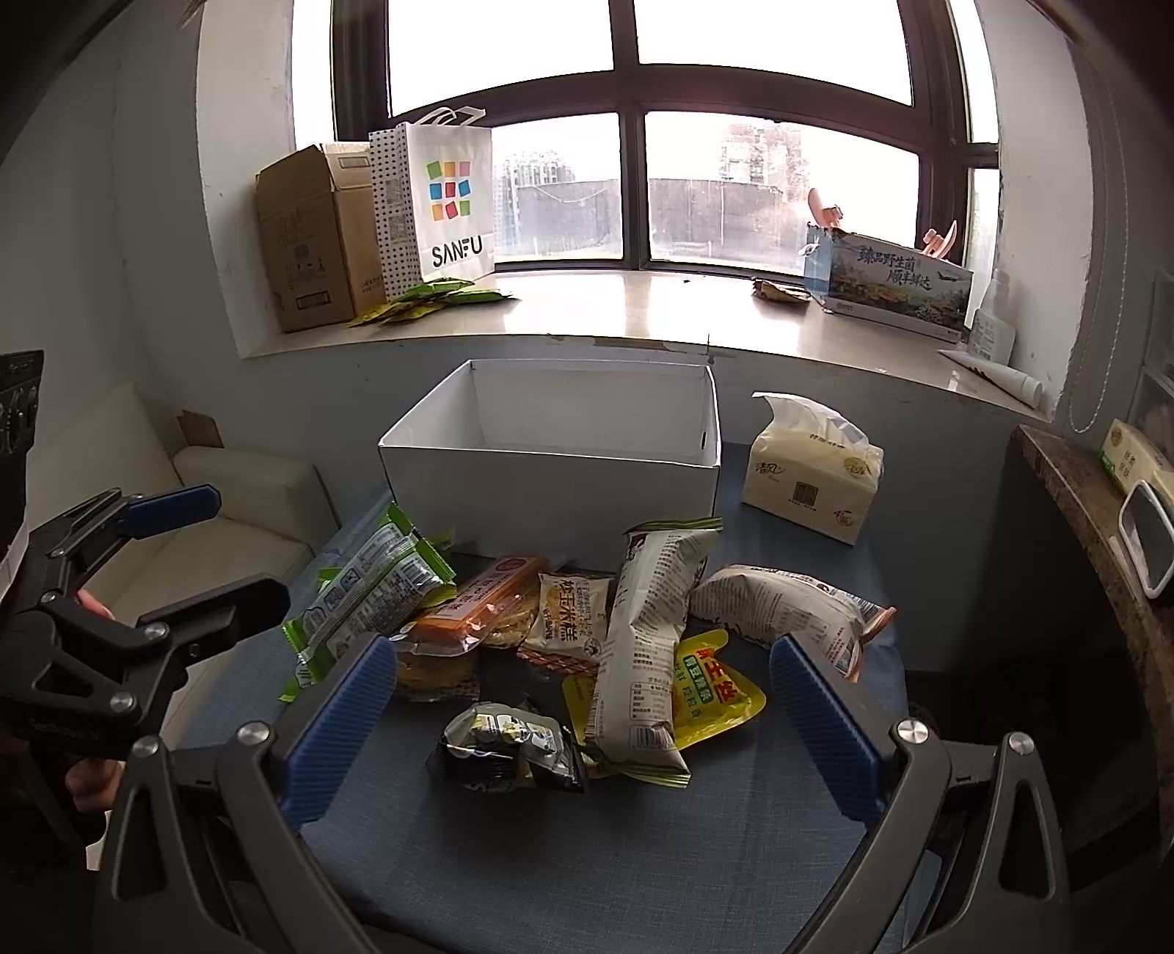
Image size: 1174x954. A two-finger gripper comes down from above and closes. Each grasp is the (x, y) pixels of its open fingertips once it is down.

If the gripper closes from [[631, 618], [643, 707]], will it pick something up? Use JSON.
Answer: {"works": false, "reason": "too_narrow"}

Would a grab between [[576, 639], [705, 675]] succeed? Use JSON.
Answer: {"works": true}

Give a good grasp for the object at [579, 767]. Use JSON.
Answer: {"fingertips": [[585, 651], [690, 668]]}

